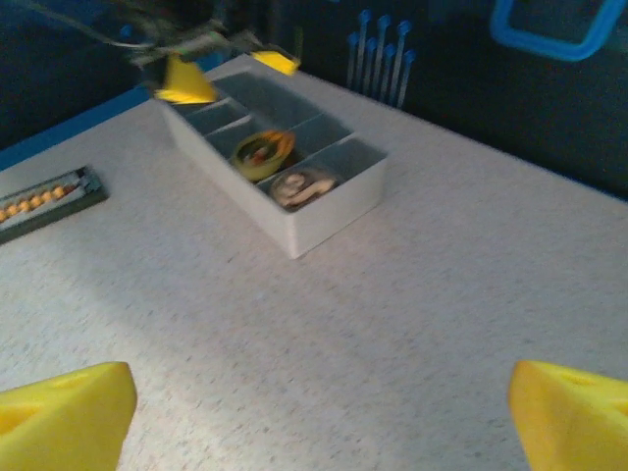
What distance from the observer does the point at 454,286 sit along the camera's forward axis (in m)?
0.432

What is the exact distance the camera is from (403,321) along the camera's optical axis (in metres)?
0.404

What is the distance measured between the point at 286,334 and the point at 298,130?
26.5 cm

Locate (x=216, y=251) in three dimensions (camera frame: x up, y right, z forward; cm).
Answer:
(-1.5, -12.1, 46.8)

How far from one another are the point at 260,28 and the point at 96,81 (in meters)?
0.568

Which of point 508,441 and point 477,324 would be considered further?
point 477,324

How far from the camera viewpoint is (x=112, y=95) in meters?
0.728

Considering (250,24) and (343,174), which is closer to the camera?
(250,24)

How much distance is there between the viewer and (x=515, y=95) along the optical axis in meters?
0.550

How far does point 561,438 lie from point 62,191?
593 millimetres

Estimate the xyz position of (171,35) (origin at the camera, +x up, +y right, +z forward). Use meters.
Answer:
(0.150, -0.106, 0.280)

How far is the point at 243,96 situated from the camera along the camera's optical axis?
0.608m

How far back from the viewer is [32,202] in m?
0.495

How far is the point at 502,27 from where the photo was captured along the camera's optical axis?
20.13 inches

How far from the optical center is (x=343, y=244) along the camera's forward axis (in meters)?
0.472

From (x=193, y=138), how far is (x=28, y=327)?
287 millimetres

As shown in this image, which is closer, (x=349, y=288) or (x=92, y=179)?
(x=349, y=288)

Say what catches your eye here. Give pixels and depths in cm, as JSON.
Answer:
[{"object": "olive roll", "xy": [260, 152], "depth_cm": 44.5}, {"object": "tray", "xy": [324, 221], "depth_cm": 44.3}, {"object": "beige roll", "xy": [302, 186], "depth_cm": 41.1}]
